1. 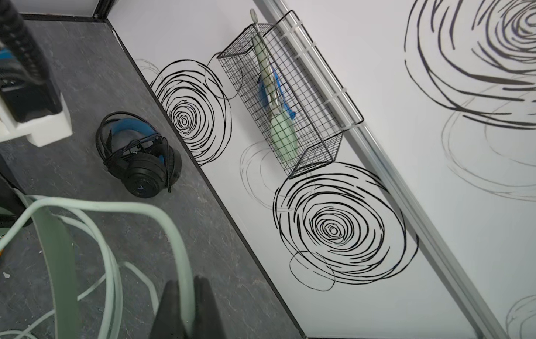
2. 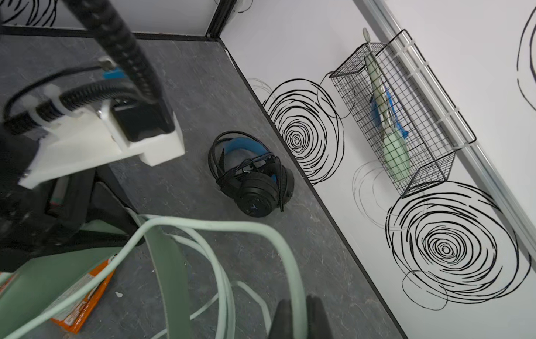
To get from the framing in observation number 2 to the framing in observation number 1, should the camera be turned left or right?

Right

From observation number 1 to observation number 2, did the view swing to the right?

No

